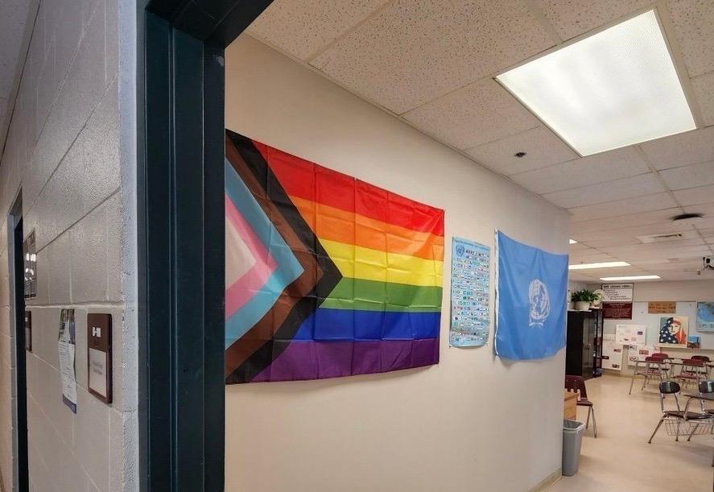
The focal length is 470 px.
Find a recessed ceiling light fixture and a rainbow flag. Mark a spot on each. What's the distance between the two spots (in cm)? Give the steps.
Recessed ceiling light fixture: at (607, 88), depth ≈ 199.4 cm
Rainbow flag: at (324, 270), depth ≈ 182.8 cm
Gap in the image plane ≈ 140.6 cm
Depth gap = 199.4 - 182.8 = 16.6 cm
Distance = √(gap in the image plane² + depth gap²) = √(140.6² + 16.6²) = 141.6 cm
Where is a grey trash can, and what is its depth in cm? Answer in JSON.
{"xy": [571, 446], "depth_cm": 375.5}
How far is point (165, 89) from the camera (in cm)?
91.6
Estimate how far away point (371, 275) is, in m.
2.002
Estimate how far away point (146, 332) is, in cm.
88.8
